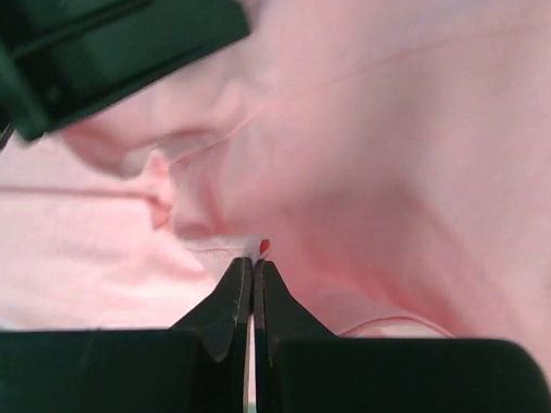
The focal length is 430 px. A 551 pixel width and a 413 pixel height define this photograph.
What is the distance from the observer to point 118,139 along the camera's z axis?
0.675 feet

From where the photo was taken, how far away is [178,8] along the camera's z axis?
0.458ft

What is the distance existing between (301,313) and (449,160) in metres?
0.09

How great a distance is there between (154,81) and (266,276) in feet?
0.25

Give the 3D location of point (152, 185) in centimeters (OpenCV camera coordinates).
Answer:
(-6.0, -1.0, 20.9)

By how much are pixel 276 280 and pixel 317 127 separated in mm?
76

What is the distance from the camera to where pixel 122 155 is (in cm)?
20.2

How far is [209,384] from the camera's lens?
0.04 meters

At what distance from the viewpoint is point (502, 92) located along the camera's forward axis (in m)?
0.14

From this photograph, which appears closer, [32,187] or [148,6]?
[148,6]

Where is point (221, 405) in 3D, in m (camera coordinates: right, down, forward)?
(-0.007, 0.024, 0.052)

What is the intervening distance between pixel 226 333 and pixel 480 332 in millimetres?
128

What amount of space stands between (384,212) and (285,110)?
56mm

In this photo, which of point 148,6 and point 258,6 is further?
point 258,6

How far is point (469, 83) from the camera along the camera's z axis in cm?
14.5

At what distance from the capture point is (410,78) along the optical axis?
152 mm

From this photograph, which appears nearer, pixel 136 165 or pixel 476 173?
pixel 476 173

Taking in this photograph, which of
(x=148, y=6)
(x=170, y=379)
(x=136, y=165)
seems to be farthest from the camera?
(x=136, y=165)

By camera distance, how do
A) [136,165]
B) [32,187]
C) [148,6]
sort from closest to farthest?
[148,6], [136,165], [32,187]

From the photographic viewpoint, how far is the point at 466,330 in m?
0.17

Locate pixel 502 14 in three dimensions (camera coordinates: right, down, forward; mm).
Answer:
(71, -60, 136)

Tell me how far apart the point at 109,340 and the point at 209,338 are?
45mm

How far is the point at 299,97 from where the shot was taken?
0.556 feet
